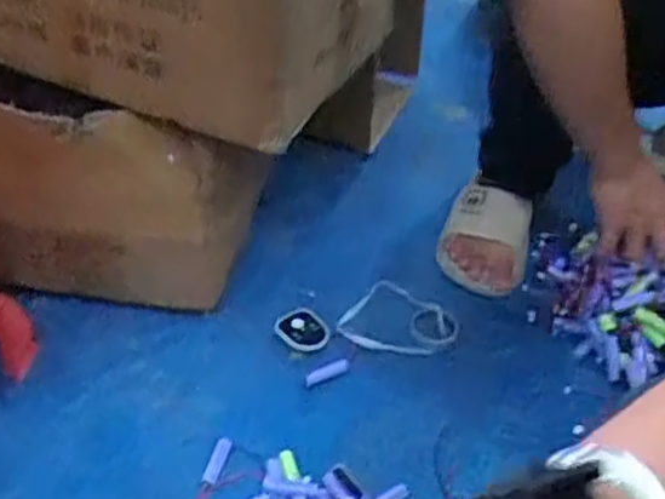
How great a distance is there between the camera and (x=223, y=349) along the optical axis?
92.5cm

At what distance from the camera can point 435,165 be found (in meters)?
1.04

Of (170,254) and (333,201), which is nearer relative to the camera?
(170,254)

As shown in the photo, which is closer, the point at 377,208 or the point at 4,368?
the point at 4,368

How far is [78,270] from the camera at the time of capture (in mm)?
918

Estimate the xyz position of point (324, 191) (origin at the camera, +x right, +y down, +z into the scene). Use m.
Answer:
(-0.011, -0.076, 1.116)

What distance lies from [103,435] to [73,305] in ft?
0.51

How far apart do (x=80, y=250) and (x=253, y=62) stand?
0.28 meters

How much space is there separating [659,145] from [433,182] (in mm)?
495

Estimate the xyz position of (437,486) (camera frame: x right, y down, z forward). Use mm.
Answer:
(101, 227, 806)

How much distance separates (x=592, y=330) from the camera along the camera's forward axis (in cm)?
97.3

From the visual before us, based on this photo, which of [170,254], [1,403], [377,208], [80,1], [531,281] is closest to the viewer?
[80,1]

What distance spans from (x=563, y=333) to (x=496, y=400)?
0.13 meters

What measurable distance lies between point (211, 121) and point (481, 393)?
0.41 metres

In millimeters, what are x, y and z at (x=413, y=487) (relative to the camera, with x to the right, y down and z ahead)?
(77, 226, 799)

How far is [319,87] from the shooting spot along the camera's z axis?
2.854 ft

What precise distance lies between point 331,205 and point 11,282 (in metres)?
0.41

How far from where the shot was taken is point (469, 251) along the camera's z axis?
1092 mm

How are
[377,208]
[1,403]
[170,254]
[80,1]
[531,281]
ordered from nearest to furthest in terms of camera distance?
[80,1], [1,403], [170,254], [531,281], [377,208]

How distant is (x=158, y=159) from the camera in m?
0.83

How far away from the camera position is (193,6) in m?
0.74

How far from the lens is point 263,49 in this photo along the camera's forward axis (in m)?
0.77
